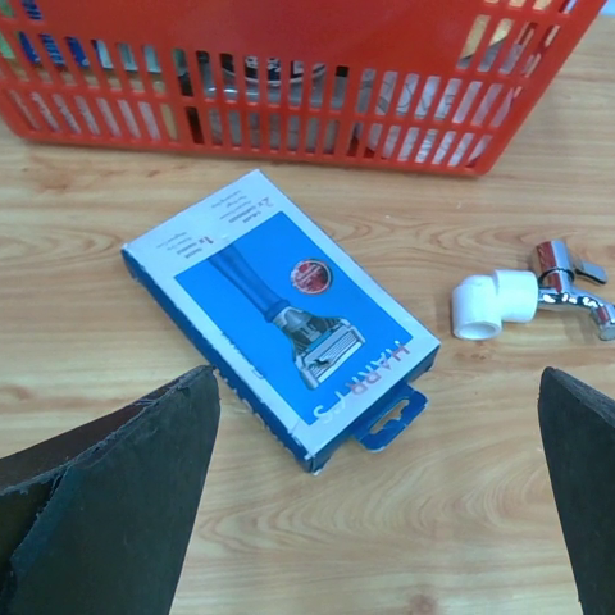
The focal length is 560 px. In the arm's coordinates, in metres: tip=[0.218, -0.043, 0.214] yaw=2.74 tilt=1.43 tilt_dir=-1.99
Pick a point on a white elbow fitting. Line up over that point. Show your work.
White elbow fitting: pixel (495, 300)
Going straight down, the gripper lands at: (328, 522)
Offset right in the image ≈ 0.105 m
Offset up in the image ≈ 0.144 m
Image right, in the arm's axes = (cos(yaw), sin(yaw)) = (cos(2.74), sin(2.74)) = (-0.920, 0.391)
Image up, in the arm's axes = (-sin(yaw), cos(yaw)) = (-0.391, -0.920)
Move = offset right × image right + offset up × image up = 0.105 × (-0.920, 0.391) + 0.144 × (-0.391, -0.920) = (-0.153, -0.091) m
Goal = tip + move = (0.218, -0.043) + (-0.153, -0.091) = (0.065, -0.134) m
Length of the move = √((-0.153)² + (-0.091)²) = 0.178 m
Lined up to begin with (within 0.02 m)? 0.178 ≥ 0.02, so no
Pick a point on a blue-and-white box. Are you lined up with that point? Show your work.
Blue-and-white box: pixel (314, 345)
Going straight down, the gripper lands at: (328, 522)
Offset right in the image ≈ -0.017 m
Offset up in the image ≈ 0.101 m
Image right, in the arm's axes = (cos(yaw), sin(yaw)) = (cos(2.74), sin(2.74)) = (-0.920, 0.391)
Image up, in the arm's axes = (-sin(yaw), cos(yaw)) = (-0.391, -0.920)
Move = offset right × image right + offset up × image up = -0.017 × (-0.920, 0.391) + 0.101 × (-0.391, -0.920) = (-0.024, -0.100) m
Goal = tip + move = (0.218, -0.043) + (-0.024, -0.100) = (0.194, -0.143) m
Length of the move = √((-0.024)² + (-0.100)²) = 0.103 m
Lined up (within 0.02 m)? 0.103 ≥ 0.02, so no
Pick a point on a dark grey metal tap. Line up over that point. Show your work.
Dark grey metal tap: pixel (559, 265)
Going straight down, the gripper lands at: (328, 522)
Offset right in the image ≈ 0.159 m
Offset up in the image ≈ 0.183 m
Image right, in the arm's axes = (cos(yaw), sin(yaw)) = (cos(2.74), sin(2.74)) = (-0.920, 0.391)
Image up, in the arm's axes = (-sin(yaw), cos(yaw)) = (-0.391, -0.920)
Move = offset right × image right + offset up × image up = 0.159 × (-0.920, 0.391) + 0.183 × (-0.391, -0.920) = (-0.218, -0.106) m
Goal = tip + move = (0.218, -0.043) + (-0.218, -0.106) = (0.000, -0.149) m
Length of the move = √((-0.218)² + (-0.106)²) = 0.242 m
Lined up to begin with (within 0.02 m)? 0.242 ≥ 0.02, so no
